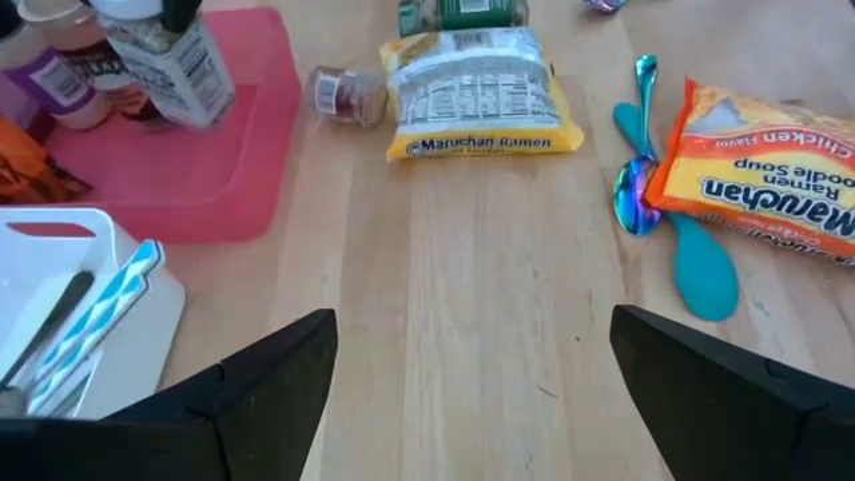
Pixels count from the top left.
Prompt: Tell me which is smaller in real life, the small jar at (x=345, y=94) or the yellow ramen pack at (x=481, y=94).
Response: The small jar

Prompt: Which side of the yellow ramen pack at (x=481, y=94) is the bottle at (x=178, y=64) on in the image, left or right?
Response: Left

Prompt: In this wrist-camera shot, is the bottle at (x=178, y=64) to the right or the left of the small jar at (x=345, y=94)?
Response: Left

